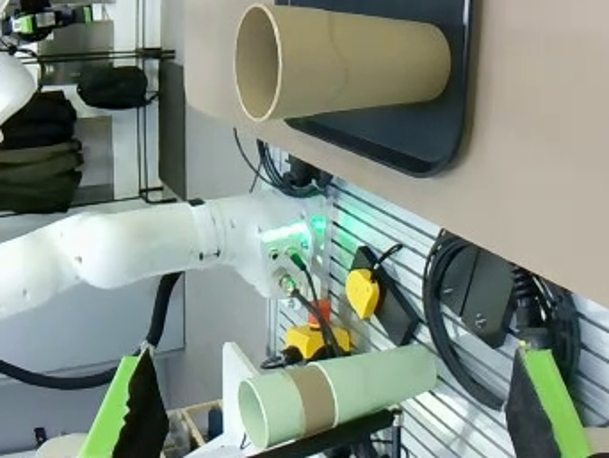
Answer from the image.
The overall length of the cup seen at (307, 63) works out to 6.7 in.
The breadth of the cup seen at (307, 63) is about 2.8 in.
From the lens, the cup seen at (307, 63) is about 17.0 in away.
